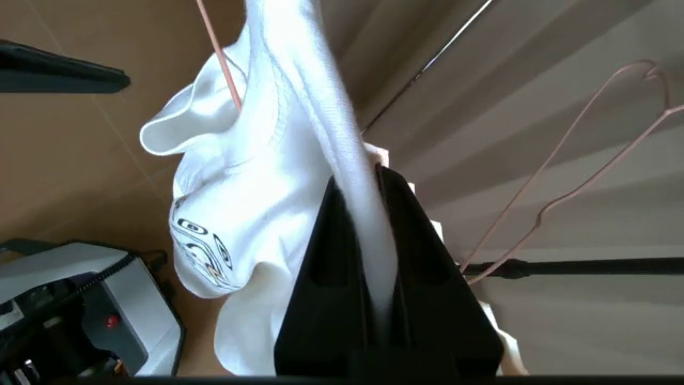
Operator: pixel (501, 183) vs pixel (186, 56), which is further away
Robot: pixel (186, 56)
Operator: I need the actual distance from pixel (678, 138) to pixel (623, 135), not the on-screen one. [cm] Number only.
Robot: 8
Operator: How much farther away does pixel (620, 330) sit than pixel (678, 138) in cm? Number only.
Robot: 35
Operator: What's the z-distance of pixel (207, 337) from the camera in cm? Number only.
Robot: 116
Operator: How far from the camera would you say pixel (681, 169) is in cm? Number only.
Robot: 64
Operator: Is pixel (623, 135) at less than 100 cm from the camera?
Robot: yes
